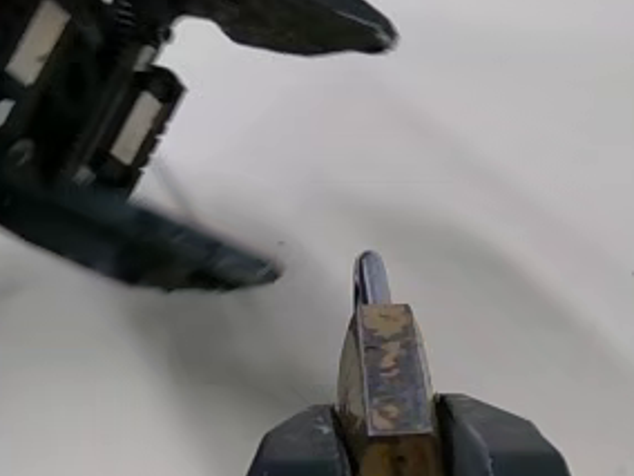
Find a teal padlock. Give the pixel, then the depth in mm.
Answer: teal padlock not visible
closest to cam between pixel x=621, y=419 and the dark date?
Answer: no dark date visible
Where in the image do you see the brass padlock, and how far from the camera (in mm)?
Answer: x=394, y=450, 87 millimetres
